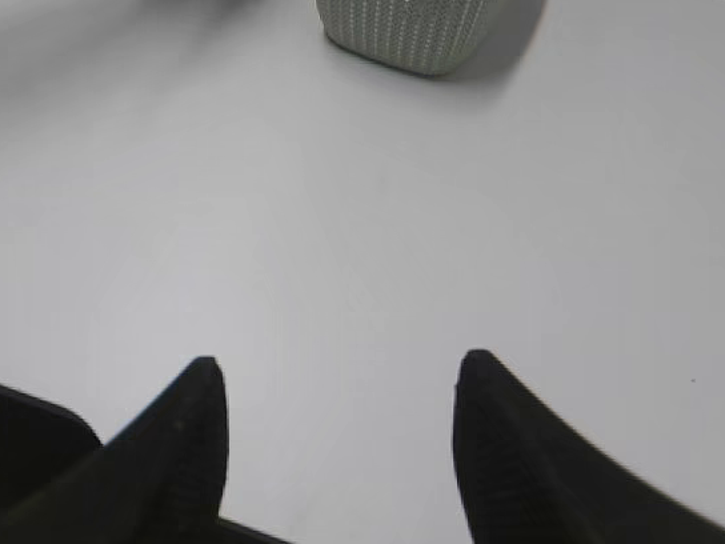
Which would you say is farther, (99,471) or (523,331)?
(523,331)

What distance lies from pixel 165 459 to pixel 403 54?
0.457 metres

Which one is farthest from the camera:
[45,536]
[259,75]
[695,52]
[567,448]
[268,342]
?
[695,52]

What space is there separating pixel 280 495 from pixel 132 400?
0.306 ft

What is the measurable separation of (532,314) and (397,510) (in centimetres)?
14.4

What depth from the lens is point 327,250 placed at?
0.410m

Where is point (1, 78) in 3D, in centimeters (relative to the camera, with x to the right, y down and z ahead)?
(-26.0, -14.0, 47.0)

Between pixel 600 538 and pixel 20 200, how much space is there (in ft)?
1.393

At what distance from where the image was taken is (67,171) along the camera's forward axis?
428mm

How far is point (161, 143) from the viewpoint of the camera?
44.9 centimetres

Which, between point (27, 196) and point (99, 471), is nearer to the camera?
point (99, 471)

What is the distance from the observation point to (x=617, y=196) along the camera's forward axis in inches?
18.00

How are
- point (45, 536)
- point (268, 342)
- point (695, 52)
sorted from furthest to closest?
point (695, 52), point (268, 342), point (45, 536)

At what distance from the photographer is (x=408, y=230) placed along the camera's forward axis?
0.425 metres

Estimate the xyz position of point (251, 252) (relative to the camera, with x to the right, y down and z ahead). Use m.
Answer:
(-0.069, -0.012, 0.404)

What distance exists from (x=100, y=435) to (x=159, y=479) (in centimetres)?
28.1

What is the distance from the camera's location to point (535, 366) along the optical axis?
37.7 cm

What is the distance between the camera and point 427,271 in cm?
40.8

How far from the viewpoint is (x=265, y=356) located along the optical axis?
1.198 ft

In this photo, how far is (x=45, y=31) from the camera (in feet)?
1.650

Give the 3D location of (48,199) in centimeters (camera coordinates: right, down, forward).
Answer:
(-19.9, -4.6, 41.3)

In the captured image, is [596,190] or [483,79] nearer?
[596,190]

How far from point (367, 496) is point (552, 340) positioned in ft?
0.472
